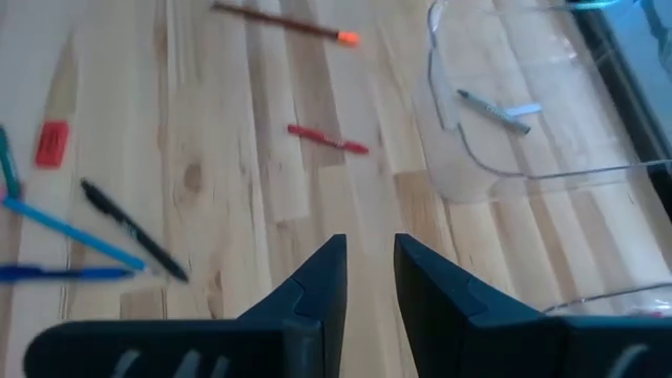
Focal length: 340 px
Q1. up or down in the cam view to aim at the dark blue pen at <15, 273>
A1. Down

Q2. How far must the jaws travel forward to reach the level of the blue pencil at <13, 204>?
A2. 19.5 centimetres

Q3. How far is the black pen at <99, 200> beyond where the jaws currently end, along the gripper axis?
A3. 20.2 centimetres

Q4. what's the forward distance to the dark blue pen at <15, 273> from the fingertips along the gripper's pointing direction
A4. 15.7 centimetres

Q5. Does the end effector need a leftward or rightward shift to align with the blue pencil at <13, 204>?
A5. Left

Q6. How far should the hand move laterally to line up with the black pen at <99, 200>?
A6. Left by 24.4 centimetres

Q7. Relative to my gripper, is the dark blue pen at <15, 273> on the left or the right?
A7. Left

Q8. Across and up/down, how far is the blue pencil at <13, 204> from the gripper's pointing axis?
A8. Left by 31.9 centimetres and down by 6.7 centimetres

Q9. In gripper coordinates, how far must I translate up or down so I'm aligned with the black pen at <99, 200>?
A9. Down by 6.6 centimetres

